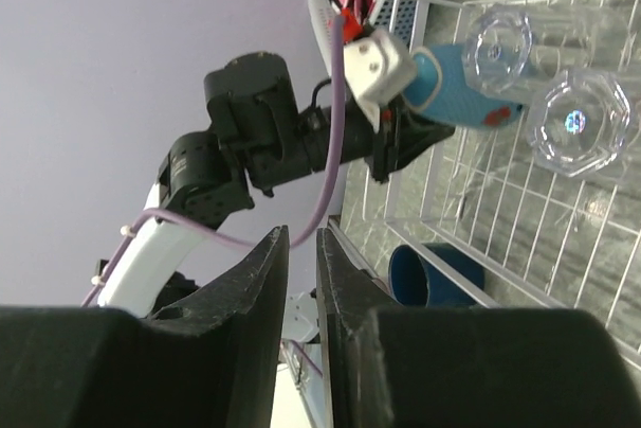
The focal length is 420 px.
Input: How far away along the pointing direction is the mug located at (451, 90) from the gripper fingertips?
1) 8.0 inches 2) 4.0 inches
Output: 1)
Input: Left or right: where is the mug located at (451, 90) relative to the jaws?
1) right 2) left
Output: 1)
